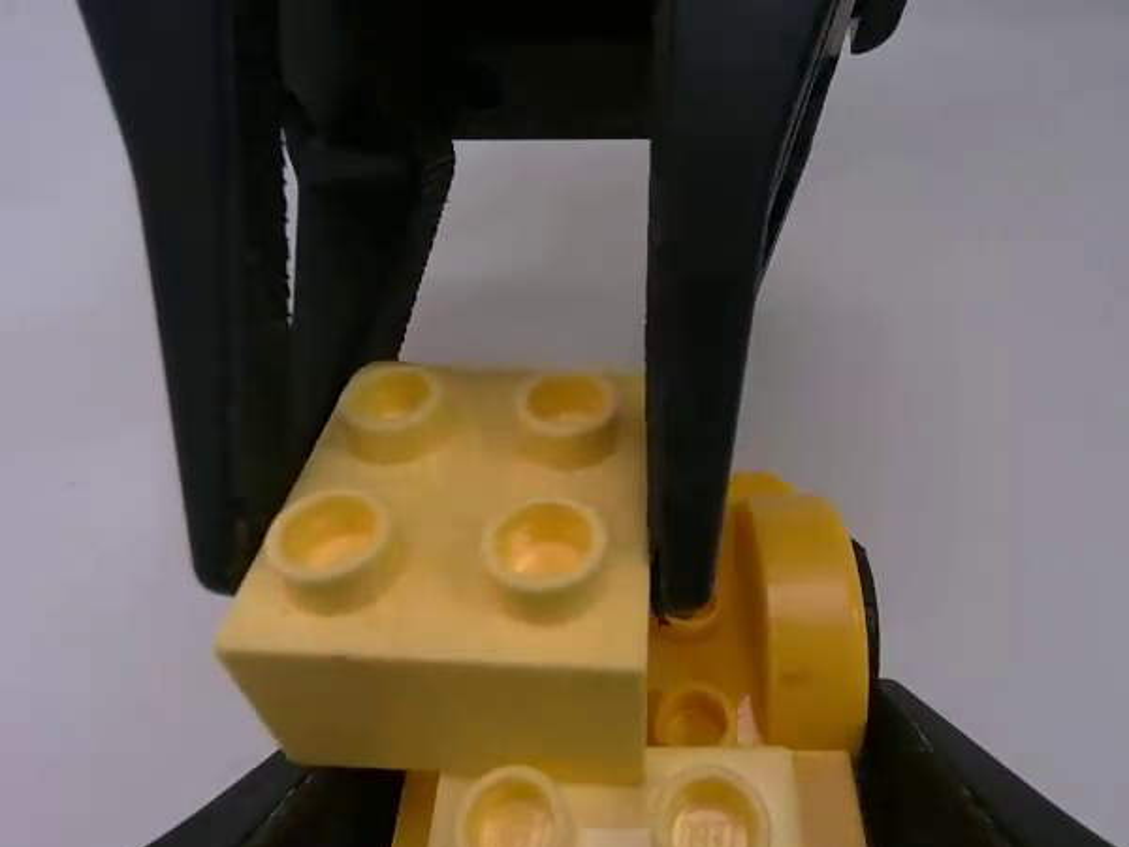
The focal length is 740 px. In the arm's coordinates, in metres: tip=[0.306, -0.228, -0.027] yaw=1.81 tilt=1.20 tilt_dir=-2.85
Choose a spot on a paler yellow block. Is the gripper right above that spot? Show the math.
Paler yellow block: at (441, 610)
Spot straight below the gripper: (622, 725)
Gap right in the image ≈ -0.009 m
Gap up in the image ≈ -0.007 m (as if seen from straight overhead; perspective puts the point's pixel above the landing spot)
Image right, in the arm's axes = (cos(yaw), sin(yaw)) = (cos(1.81), sin(1.81)) = (-0.237, 0.972)
Image up, in the arm's axes = (-sin(yaw), cos(yaw)) = (-0.972, -0.237)
Move = gap right × image right + gap up × image up = -0.009 × (-0.237, 0.972) + (-0.007) × (-0.972, -0.237) = (0.009, -0.007) m
Target = tip + move = (0.306, -0.228) + (0.009, -0.007) = (0.315, -0.235) m
Length of the move = √(0.009² + (-0.007)²) = 0.011 m
Lined up (within 0.02 m)? 0.011 < 0.02, so yes
